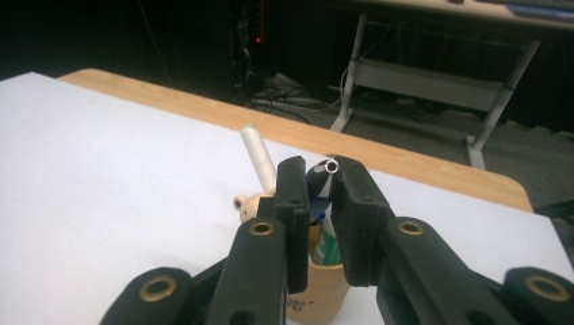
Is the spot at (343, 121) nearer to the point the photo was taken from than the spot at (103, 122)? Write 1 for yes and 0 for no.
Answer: 0
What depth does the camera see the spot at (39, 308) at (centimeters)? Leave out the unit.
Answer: 21.0
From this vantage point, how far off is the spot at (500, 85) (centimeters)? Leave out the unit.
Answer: 139.9
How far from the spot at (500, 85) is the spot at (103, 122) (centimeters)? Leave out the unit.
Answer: 164.9
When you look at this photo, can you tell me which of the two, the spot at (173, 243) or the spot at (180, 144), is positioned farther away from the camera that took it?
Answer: spot at (180, 144)
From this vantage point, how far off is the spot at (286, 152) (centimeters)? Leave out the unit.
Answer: 38.1
